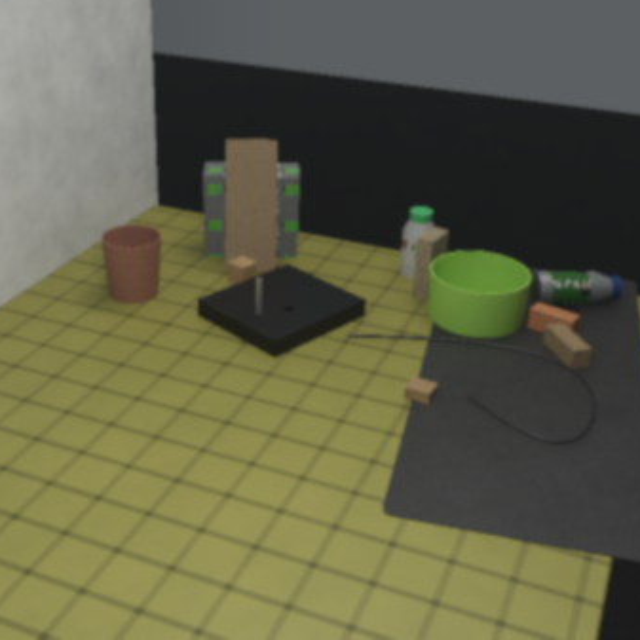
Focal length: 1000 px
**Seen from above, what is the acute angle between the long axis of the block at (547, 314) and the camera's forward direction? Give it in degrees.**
about 55 deg

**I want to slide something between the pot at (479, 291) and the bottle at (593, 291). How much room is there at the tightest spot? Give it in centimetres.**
about 2.5 cm

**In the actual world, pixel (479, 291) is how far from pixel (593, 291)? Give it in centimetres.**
about 14.6 cm

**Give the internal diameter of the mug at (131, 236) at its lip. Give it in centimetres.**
about 7.3 cm

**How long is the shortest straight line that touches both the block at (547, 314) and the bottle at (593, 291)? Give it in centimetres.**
about 3.0 cm

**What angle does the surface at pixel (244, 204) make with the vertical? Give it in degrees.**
about 19 deg

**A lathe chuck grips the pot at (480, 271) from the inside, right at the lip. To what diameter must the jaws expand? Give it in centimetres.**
about 12.1 cm

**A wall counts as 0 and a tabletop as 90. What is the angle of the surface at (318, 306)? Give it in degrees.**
about 90 deg

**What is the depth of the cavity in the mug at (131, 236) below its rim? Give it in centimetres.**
about 7.8 cm

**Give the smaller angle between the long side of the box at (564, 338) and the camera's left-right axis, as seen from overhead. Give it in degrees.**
about 73 deg

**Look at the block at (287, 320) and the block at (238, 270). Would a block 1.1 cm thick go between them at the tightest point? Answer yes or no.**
yes

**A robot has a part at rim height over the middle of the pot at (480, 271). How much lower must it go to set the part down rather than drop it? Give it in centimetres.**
about 5.9 cm

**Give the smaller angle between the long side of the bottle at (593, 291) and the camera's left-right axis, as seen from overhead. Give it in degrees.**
about 6 deg

